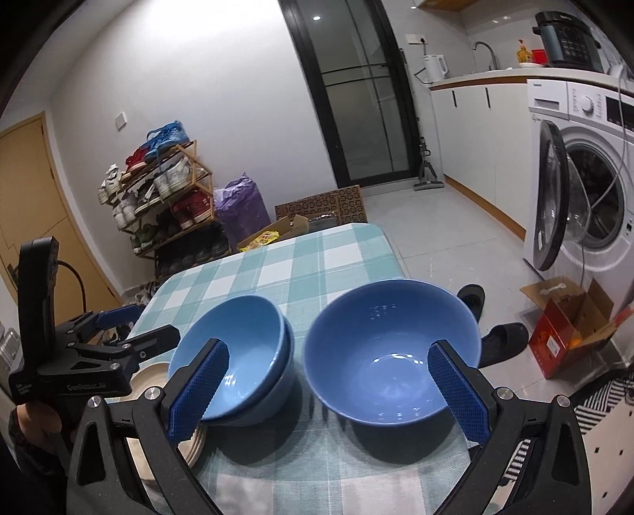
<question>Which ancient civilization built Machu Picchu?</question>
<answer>The Inca built Machu Picchu.</answer>
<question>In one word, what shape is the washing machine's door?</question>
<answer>Round</answer>
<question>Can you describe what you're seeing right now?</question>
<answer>I see two grippers over a table with a checked cloth and blue bowls, in a room with a shoe rack, a dark-framed glass door and a washing machine with its door open.</answer>
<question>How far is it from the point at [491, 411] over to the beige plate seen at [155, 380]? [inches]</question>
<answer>17.4 in</answer>
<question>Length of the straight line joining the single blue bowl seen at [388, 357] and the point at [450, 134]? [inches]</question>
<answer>71.4 in</answer>
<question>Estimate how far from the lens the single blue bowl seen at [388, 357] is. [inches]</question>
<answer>11.0 in</answer>
